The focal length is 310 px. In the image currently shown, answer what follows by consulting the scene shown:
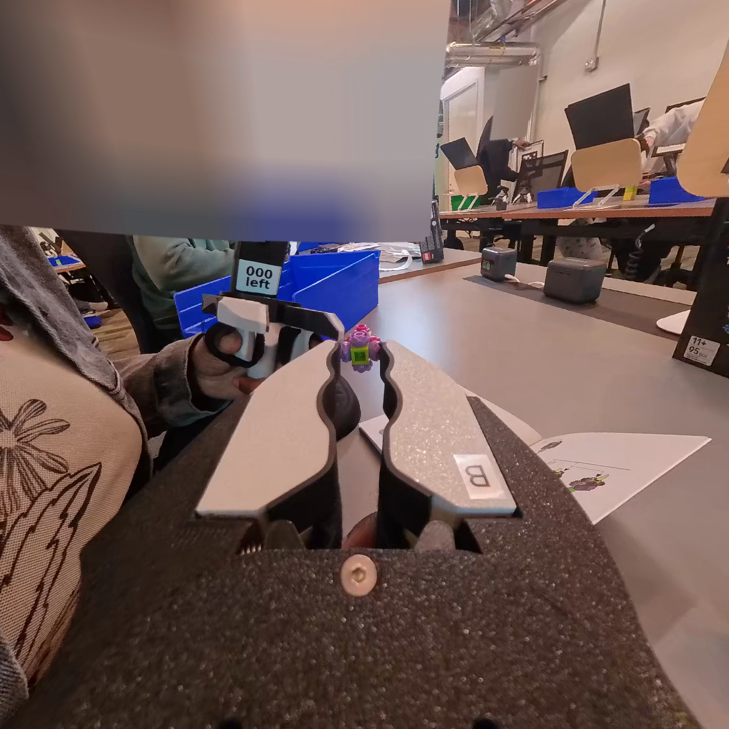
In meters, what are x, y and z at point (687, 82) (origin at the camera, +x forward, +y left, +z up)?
(3.169, -3.342, 2.917)

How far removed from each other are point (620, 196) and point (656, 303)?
2077mm

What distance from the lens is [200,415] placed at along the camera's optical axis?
29.5 cm

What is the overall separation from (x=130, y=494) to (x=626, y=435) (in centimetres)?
33.8

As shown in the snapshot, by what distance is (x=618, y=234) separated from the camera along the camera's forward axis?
5.025ft

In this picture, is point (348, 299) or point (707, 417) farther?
point (348, 299)

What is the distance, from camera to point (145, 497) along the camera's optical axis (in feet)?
0.213

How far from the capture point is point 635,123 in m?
2.353

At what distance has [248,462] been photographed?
0.073 metres

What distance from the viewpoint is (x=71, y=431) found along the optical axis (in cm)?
18.3

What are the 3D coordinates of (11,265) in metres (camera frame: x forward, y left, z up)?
(0.213, 0.246, 0.069)

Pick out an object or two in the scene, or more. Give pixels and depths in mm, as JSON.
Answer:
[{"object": "grey table", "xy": [493, 355], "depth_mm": 378}]

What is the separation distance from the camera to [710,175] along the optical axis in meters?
0.345

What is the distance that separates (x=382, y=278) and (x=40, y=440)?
68.1 centimetres

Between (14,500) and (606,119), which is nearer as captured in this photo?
(14,500)

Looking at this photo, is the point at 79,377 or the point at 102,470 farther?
the point at 79,377

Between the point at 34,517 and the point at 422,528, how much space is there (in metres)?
0.201

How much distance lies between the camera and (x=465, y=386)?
0.324m
